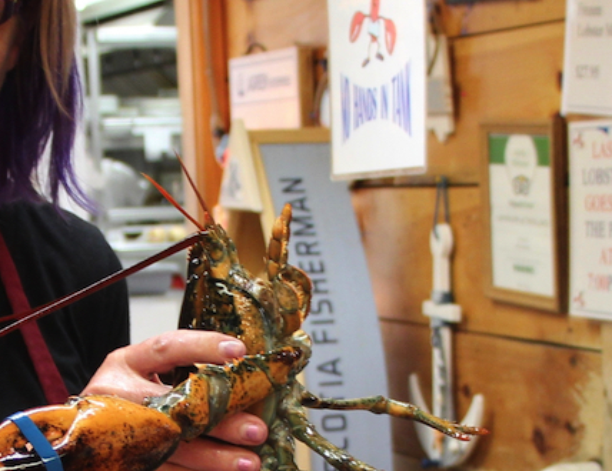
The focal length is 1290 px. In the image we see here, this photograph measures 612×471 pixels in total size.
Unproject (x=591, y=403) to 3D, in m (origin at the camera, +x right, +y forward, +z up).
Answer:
(0.55, 2.57, -0.33)

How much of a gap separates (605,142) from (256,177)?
2.72ft

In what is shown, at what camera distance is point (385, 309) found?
3.25 m

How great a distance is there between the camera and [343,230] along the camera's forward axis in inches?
120

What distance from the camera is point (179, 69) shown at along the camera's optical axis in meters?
4.22

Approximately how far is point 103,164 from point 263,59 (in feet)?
5.66

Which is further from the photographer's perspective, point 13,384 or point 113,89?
point 113,89

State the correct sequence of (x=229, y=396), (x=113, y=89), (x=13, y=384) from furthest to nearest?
(x=113, y=89)
(x=13, y=384)
(x=229, y=396)

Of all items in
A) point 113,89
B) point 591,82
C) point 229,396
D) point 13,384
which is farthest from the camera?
point 113,89

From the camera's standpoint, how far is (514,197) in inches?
107

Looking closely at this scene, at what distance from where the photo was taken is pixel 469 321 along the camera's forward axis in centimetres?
294

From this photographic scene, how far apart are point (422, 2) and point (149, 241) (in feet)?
10.3

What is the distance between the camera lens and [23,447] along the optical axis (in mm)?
803

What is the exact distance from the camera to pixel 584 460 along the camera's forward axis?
2.59m

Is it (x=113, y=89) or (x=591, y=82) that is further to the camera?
(x=113, y=89)

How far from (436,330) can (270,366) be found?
1995 millimetres

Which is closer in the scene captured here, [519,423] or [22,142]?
[22,142]

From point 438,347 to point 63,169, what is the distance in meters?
1.72

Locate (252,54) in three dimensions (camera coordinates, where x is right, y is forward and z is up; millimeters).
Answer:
(-160, 3846, 524)

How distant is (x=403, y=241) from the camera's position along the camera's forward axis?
3.16 meters

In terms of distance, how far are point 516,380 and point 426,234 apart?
0.46 metres

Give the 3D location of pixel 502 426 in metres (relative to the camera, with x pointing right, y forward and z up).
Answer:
(0.42, 2.85, -0.41)

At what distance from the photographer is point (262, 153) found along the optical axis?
3.04m
